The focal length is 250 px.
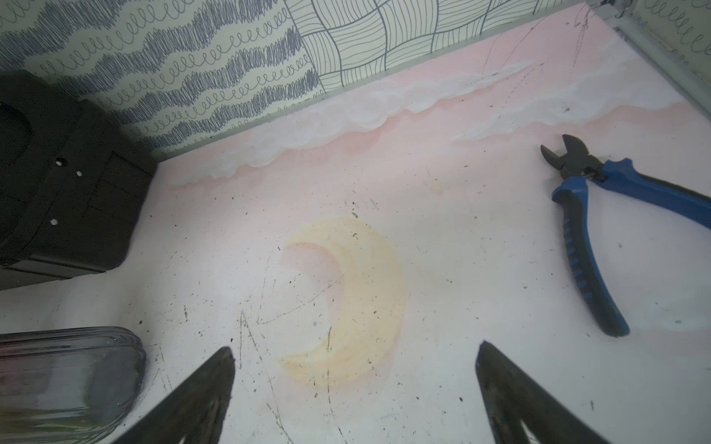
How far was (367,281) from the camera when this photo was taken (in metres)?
0.237

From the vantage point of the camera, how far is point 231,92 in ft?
1.245

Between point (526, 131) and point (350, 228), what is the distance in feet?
0.657

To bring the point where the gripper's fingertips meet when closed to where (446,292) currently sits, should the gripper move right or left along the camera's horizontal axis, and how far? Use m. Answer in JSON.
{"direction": "right", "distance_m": 0.080}

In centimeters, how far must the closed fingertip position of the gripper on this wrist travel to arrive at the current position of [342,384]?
13.8

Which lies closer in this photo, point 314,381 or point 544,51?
point 314,381

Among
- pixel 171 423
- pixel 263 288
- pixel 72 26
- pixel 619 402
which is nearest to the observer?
pixel 171 423

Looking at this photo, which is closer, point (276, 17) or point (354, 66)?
point (276, 17)

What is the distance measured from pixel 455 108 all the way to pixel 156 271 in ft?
1.389

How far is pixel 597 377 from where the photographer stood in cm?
16.4

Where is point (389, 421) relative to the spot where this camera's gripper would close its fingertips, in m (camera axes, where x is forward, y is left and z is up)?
(0.093, -0.028, -0.094)

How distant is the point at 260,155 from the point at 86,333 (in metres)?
0.258

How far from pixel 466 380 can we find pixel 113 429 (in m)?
0.341

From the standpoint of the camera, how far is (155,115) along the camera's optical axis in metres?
0.400

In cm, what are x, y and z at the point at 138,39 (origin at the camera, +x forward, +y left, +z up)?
(31.1, 26.8, 20.8)

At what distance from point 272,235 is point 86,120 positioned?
0.293 meters

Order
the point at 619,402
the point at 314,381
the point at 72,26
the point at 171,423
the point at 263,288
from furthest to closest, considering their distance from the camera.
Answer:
the point at 72,26, the point at 263,288, the point at 314,381, the point at 619,402, the point at 171,423

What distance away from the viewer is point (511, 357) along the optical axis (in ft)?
0.595

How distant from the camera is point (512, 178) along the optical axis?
0.234m

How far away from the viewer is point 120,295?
0.331m

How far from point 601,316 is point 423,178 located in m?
0.168

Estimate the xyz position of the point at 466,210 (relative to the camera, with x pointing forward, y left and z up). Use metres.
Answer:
(0.236, -0.108, 0.006)

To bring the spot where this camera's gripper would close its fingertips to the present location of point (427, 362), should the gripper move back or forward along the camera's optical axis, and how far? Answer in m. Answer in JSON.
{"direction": "forward", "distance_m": 0.101}

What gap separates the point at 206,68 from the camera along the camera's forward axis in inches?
13.68

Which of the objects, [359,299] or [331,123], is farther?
[331,123]

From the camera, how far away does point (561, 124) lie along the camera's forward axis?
24.2cm

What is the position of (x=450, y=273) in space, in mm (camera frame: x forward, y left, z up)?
(217, -86, -46)
